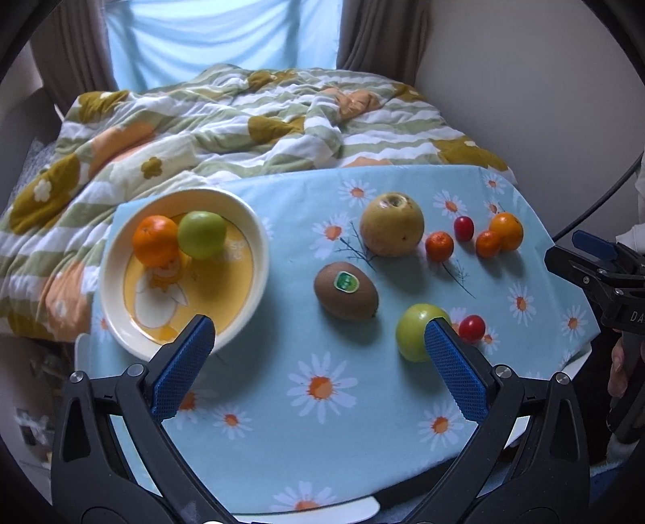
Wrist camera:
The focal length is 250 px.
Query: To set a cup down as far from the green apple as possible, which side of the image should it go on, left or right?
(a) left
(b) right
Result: b
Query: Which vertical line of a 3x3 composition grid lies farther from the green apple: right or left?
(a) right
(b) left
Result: a
